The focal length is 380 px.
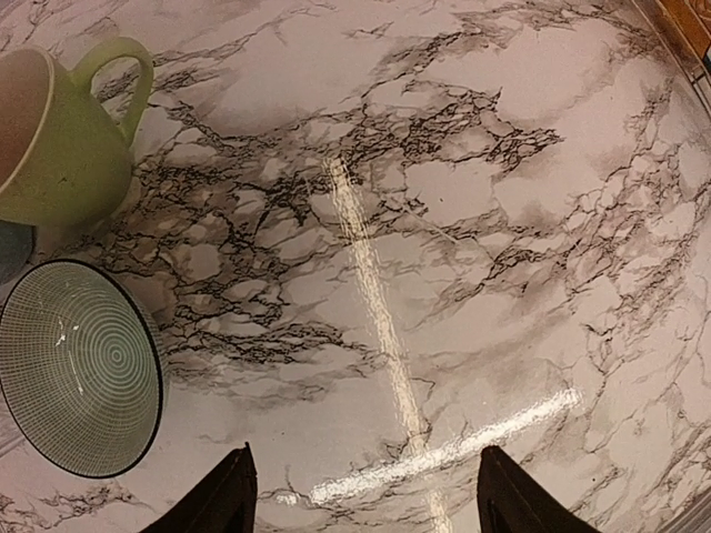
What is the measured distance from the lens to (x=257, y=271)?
20.9 centimetres

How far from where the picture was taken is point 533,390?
0.220 m

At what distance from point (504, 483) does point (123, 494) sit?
0.253m

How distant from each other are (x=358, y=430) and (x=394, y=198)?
5.47 inches

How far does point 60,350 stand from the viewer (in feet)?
0.562

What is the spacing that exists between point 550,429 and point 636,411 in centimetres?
8.7

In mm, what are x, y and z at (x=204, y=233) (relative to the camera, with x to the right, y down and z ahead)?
(-93, -24, 207)

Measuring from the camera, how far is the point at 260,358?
206mm

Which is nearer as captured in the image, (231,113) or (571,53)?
(231,113)

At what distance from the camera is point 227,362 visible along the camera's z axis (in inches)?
8.05

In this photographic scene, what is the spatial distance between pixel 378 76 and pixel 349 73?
0.062ft

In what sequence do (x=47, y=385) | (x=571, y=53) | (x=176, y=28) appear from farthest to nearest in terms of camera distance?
1. (x=571, y=53)
2. (x=176, y=28)
3. (x=47, y=385)

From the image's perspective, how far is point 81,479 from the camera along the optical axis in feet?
0.619

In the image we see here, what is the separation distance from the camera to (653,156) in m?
0.242

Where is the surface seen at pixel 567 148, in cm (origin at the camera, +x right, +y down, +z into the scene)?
(14.7, -9.0, 23.2)

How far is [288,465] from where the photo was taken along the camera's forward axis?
8.05 inches

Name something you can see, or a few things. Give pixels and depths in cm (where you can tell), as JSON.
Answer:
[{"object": "pale-green mug", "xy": [56, 138], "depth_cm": 11.3}, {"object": "light-blue mug", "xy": [9, 250]}]

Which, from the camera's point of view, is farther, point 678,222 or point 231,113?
point 678,222
